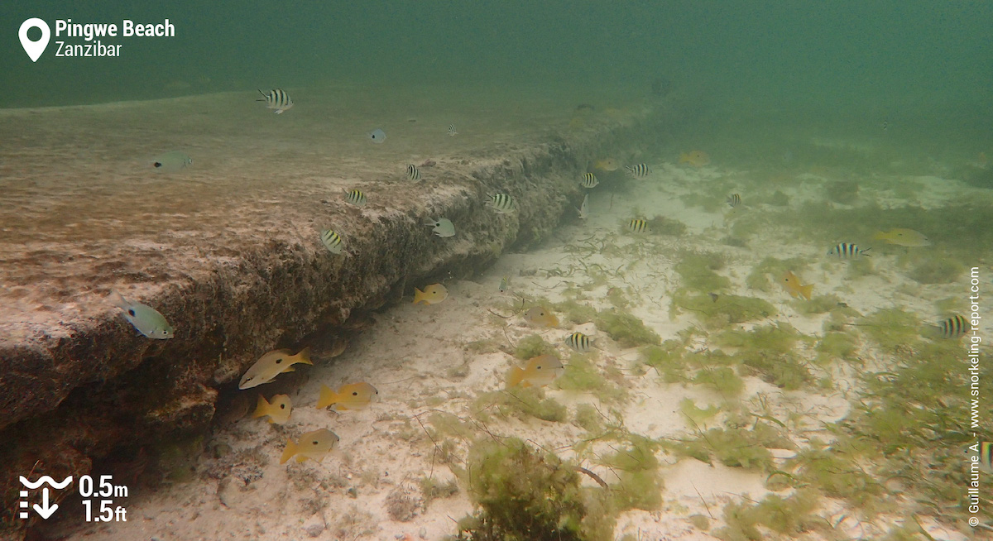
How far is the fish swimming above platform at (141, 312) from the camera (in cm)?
217.2
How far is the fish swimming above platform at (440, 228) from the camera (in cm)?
488.3
